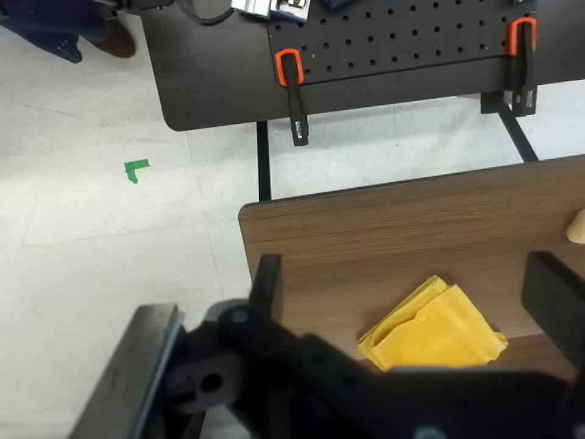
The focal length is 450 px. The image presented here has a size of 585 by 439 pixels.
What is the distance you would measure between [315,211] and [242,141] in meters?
0.762

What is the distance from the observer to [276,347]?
10.0 cm

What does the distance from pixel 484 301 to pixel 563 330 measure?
0.600 m

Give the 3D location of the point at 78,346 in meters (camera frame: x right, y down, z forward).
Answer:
(-0.740, 0.443, 1.626)

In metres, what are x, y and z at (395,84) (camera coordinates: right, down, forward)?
(0.123, -0.162, 0.527)

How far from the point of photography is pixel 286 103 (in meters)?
0.544

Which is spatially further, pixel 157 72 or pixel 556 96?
pixel 556 96

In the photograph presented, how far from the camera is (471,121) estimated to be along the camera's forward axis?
4.264 ft

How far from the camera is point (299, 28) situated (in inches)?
19.87

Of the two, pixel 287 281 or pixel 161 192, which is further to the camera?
pixel 161 192

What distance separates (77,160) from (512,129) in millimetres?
1254

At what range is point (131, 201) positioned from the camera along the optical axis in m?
1.435

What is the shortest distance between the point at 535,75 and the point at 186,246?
3.920 feet

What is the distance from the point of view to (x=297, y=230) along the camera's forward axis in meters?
0.656

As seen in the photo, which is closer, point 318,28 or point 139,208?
point 318,28

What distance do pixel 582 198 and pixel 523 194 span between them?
3.50 inches

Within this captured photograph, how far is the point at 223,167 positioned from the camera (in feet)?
4.544

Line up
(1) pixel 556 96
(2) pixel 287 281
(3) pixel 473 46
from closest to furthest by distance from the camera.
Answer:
(3) pixel 473 46, (2) pixel 287 281, (1) pixel 556 96

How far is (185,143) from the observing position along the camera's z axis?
4.466 ft

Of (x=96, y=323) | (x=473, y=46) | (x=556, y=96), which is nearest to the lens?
(x=473, y=46)

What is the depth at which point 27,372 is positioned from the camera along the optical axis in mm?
1666

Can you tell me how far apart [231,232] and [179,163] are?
0.876 feet

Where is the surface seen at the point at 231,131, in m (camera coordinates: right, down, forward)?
(-0.177, -0.260, 1.341)
